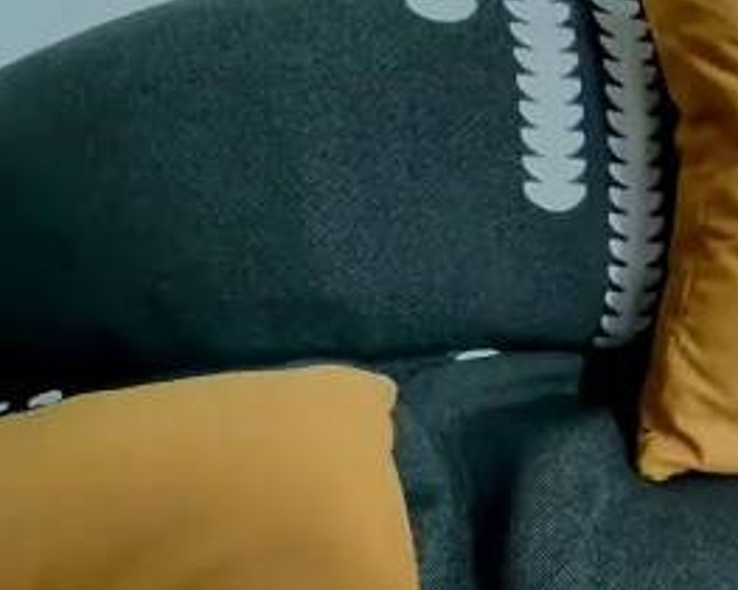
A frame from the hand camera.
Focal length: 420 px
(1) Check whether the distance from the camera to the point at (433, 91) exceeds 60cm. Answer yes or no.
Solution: No
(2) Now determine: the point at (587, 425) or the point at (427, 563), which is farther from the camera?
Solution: The point at (587, 425)
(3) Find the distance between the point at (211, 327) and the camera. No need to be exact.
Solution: Approx. 31cm
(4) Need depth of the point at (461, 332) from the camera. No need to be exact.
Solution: Approx. 34cm
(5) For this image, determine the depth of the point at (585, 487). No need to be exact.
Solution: Approx. 24cm
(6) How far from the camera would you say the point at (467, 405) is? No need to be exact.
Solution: Approx. 32cm
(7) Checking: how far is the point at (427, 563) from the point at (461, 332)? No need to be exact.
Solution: Approx. 18cm
